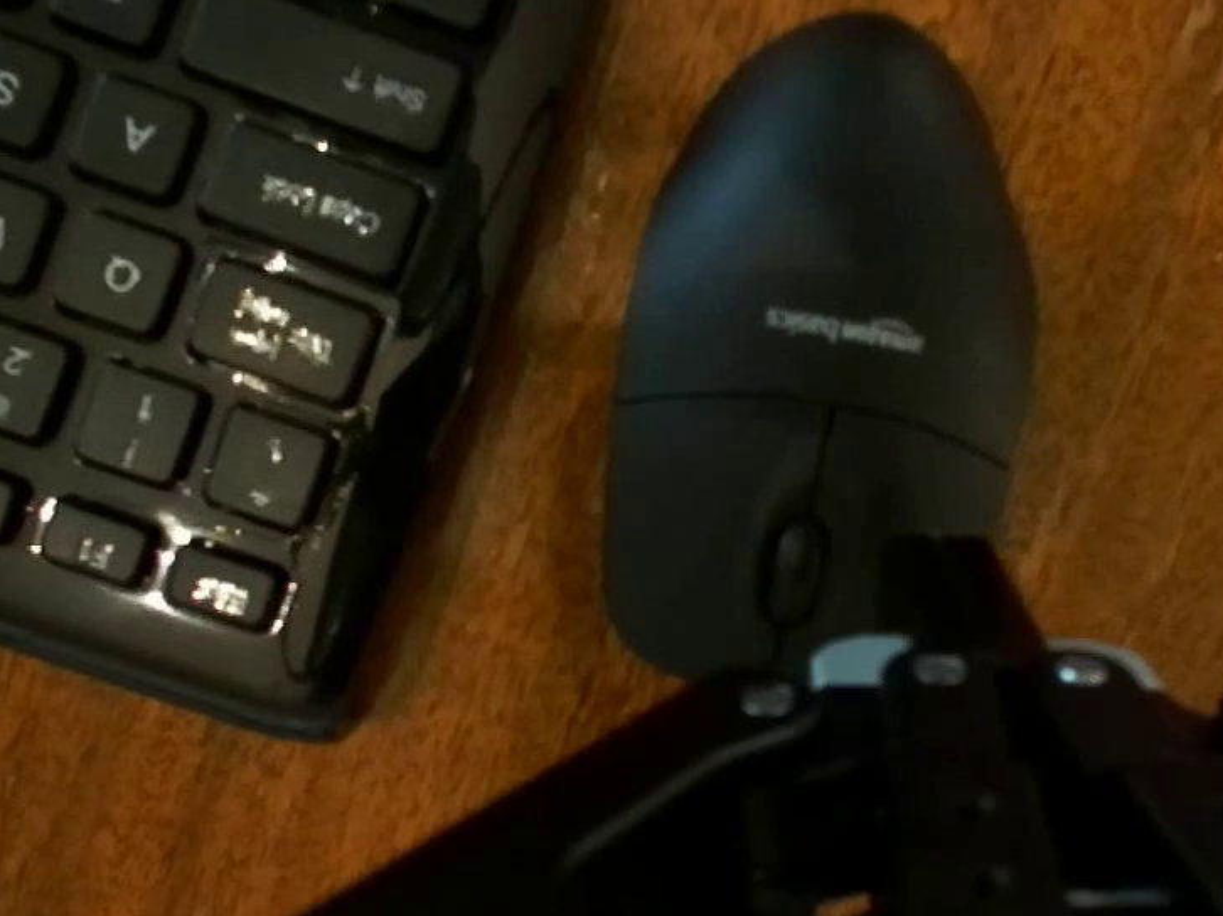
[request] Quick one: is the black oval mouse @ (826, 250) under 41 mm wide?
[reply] No
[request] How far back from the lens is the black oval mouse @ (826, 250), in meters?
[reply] Approx. 0.169 m
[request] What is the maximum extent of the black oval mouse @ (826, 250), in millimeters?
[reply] Approx. 96 mm
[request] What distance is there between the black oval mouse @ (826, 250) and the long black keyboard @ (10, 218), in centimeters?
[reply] Approx. 11.3 cm
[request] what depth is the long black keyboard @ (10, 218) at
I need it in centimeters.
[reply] Approx. 17.1 cm
